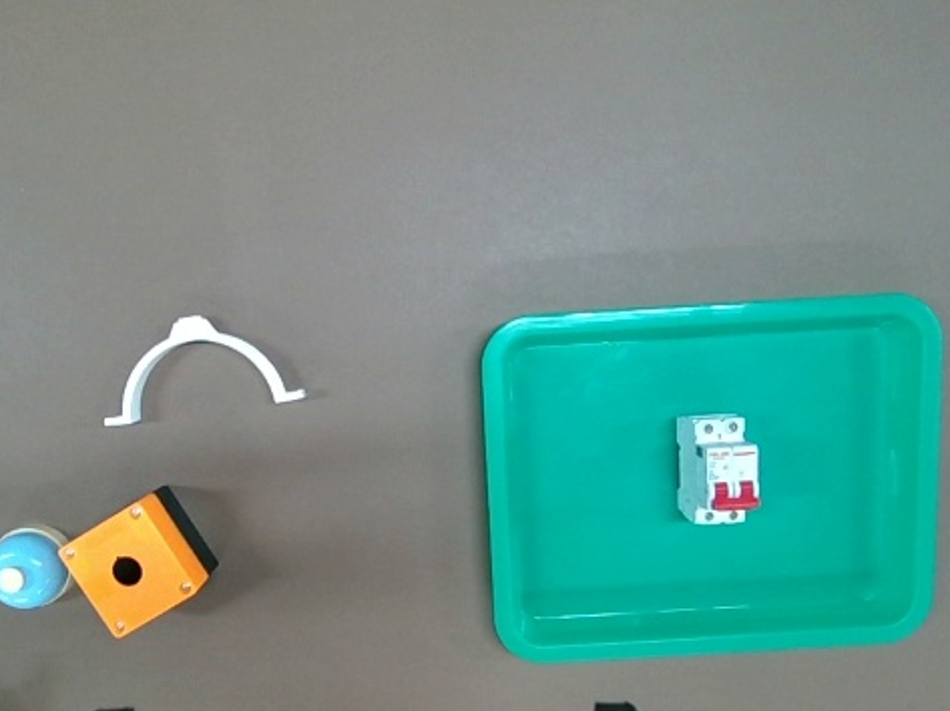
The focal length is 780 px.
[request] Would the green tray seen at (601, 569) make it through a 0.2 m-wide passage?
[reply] No.
